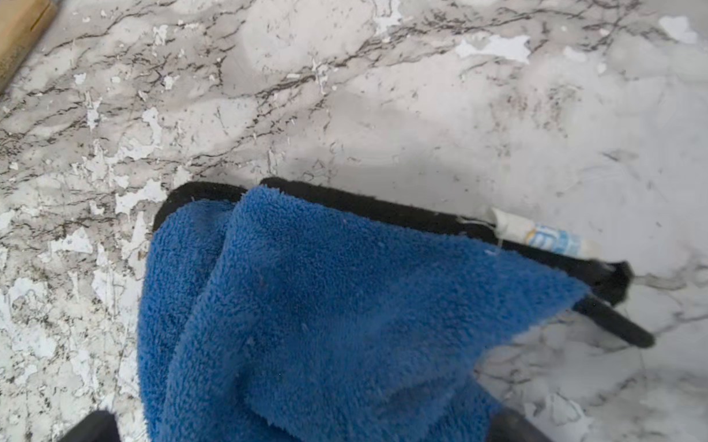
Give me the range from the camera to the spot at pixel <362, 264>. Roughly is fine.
5 in
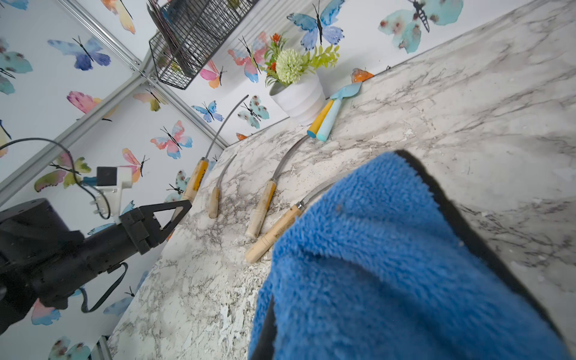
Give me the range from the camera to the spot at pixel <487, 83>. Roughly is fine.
11 in
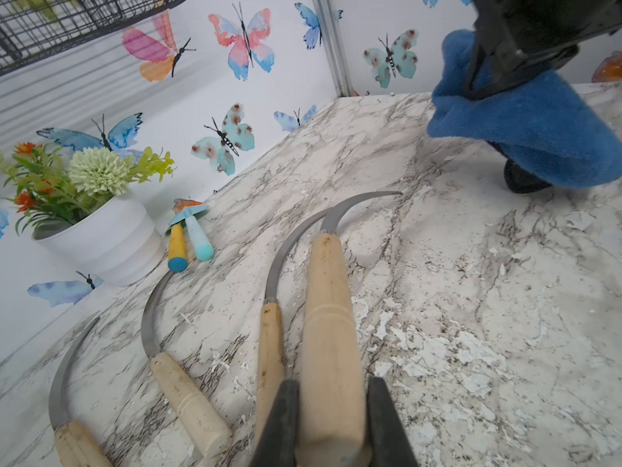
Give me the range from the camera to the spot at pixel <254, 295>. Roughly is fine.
13 in
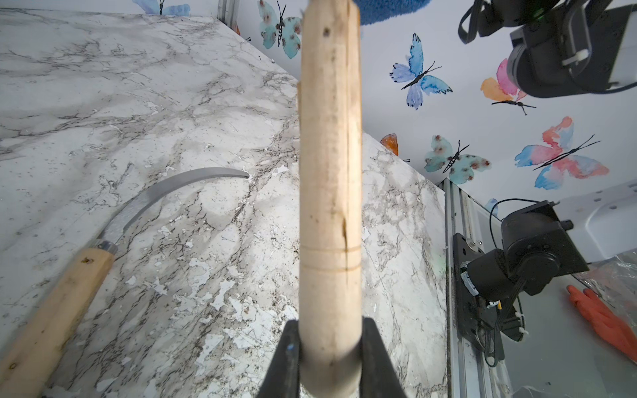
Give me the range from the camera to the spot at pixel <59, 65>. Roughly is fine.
11 in
